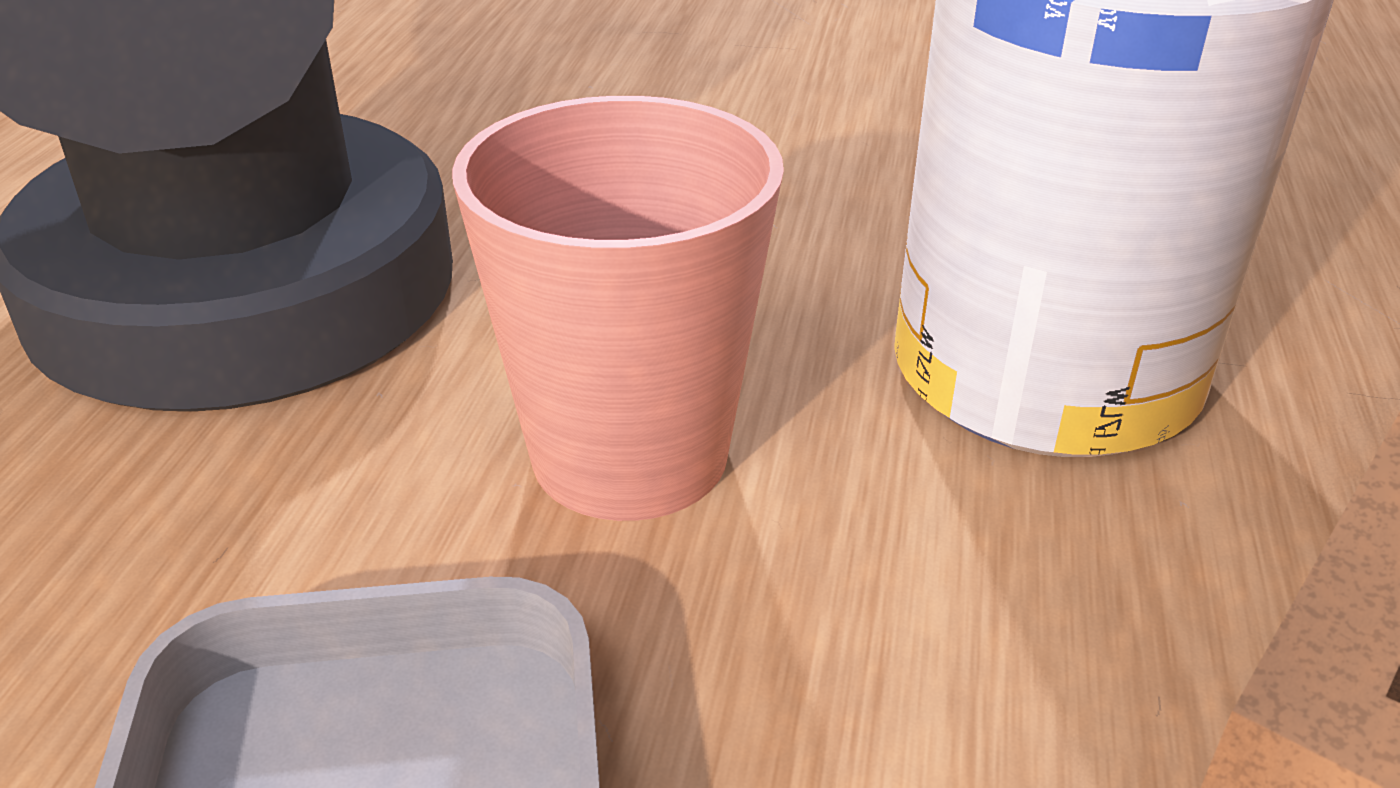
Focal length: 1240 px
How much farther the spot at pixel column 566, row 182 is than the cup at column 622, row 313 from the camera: 5.0 cm.
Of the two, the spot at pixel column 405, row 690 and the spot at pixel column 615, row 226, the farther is the spot at pixel column 615, row 226.
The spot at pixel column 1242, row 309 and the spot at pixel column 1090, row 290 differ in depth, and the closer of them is the spot at pixel column 1090, row 290.
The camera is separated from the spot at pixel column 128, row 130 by 29.8 cm.
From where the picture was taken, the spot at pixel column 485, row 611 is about 26.4 cm away.
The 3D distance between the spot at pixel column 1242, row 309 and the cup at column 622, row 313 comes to 22.3 cm.
